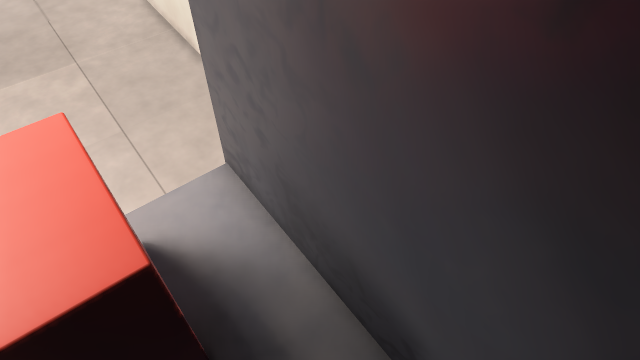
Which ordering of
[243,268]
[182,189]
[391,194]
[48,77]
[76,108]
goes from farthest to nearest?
1. [48,77]
2. [76,108]
3. [182,189]
4. [243,268]
5. [391,194]

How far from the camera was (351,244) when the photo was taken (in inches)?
12.95

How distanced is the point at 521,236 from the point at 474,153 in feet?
0.132

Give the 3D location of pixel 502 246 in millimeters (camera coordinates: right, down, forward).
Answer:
(82, 30, 191)

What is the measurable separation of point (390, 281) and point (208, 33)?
25.1cm

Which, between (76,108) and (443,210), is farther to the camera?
(76,108)

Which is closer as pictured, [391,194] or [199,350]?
[391,194]

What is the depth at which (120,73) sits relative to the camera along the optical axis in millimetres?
1573

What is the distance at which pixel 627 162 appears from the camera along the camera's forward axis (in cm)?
12.8

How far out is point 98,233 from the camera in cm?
24.5

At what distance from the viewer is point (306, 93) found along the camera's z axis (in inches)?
10.68

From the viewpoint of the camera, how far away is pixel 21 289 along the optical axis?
0.731 ft

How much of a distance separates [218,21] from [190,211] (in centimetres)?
22.4

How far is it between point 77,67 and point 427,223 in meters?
1.723

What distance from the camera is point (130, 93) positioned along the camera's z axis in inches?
59.22

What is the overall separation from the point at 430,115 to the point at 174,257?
0.338 metres

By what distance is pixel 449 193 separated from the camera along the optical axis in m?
0.203

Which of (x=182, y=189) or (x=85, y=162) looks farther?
(x=182, y=189)

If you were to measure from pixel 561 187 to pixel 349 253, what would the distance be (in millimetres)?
207

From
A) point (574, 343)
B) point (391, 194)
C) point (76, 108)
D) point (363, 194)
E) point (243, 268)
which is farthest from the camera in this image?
point (76, 108)

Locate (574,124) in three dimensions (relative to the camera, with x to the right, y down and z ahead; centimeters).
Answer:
(8.1, -1.8, 13.6)

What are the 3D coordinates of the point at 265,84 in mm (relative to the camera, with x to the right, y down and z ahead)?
(-40, -71, 316)

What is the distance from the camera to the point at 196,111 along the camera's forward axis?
1454 mm
